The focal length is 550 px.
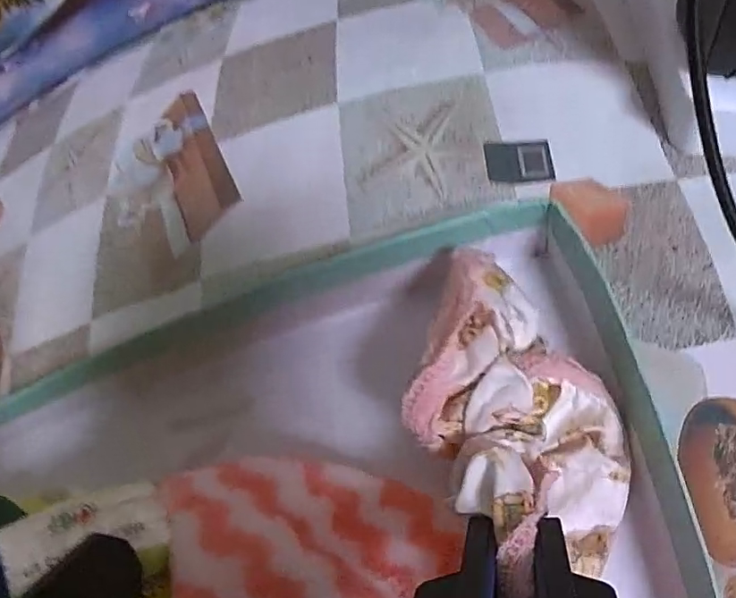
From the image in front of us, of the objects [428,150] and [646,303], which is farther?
[428,150]

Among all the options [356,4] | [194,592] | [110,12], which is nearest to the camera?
[194,592]

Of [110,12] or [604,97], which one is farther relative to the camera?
[110,12]

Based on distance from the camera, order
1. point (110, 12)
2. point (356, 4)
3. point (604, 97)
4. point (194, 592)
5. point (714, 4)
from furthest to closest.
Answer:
point (110, 12)
point (356, 4)
point (604, 97)
point (714, 4)
point (194, 592)

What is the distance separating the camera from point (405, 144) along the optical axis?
0.213 m

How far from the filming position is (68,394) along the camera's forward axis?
19.4 centimetres

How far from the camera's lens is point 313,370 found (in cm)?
18.2

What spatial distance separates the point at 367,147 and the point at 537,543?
0.539ft

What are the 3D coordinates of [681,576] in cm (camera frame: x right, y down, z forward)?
(8.1, 7.3, 11.4)

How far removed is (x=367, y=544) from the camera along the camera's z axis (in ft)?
0.403

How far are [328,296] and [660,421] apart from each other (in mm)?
108

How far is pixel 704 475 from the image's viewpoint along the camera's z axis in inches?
5.38

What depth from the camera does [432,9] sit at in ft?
0.811

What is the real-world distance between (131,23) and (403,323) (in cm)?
29.9

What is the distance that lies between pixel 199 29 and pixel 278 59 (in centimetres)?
8.7

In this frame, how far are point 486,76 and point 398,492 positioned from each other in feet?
0.565

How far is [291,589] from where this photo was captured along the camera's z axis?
11.3cm

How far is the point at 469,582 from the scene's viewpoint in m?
0.089

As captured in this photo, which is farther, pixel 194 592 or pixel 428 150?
pixel 428 150

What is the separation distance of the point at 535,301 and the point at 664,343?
4.4 cm

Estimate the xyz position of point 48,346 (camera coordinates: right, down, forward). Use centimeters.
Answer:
(-15.4, 1.5, 23.1)

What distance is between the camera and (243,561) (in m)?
0.117

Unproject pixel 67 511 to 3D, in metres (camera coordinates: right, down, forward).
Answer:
(-0.075, 0.045, 0.111)
